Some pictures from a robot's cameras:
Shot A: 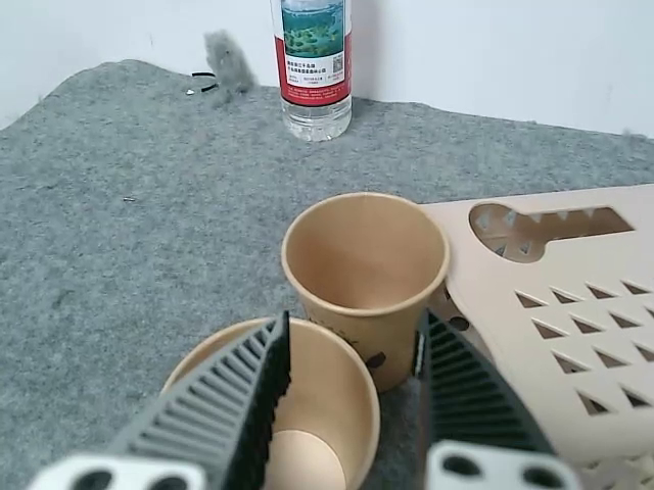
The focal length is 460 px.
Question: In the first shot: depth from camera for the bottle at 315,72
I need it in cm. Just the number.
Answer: 34.5

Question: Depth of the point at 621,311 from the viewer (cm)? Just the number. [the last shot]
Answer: 16.8

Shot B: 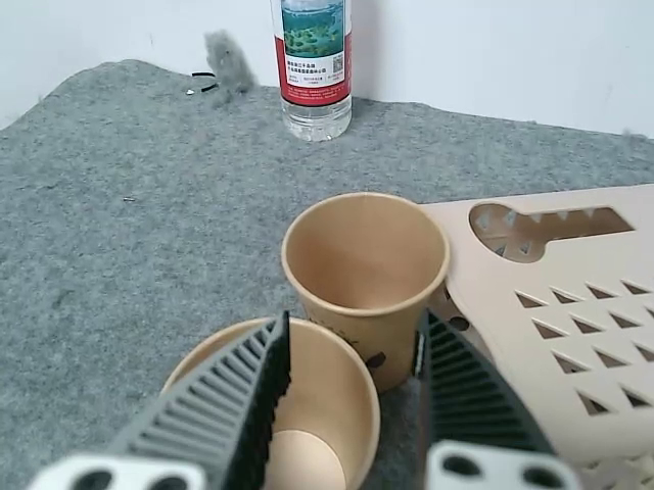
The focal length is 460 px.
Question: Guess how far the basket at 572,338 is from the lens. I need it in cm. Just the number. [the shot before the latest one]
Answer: 16.0

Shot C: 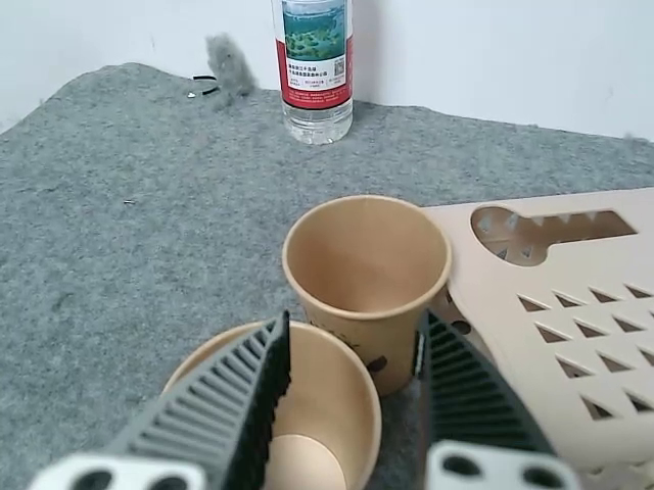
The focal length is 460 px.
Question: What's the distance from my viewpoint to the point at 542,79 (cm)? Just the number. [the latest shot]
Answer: 37.1

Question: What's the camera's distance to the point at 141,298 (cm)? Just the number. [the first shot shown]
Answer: 26.7

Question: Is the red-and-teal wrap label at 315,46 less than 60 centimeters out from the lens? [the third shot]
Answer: Yes.

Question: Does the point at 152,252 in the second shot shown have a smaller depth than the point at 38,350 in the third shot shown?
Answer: No.

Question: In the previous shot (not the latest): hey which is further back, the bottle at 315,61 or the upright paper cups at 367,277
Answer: bottle

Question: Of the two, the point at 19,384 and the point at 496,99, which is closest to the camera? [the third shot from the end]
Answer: point at 19,384

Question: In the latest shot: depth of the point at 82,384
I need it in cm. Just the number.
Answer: 22.9

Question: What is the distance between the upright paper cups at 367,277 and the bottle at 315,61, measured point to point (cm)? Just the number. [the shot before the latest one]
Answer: 18.4

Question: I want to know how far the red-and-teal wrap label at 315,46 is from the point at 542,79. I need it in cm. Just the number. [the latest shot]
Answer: 18.5

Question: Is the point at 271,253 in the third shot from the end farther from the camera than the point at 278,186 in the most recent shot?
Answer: No.

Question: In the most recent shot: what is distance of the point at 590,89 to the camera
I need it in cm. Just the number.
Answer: 36.4

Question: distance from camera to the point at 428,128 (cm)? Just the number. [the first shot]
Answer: 39.2

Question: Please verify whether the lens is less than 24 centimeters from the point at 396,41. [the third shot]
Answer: No.

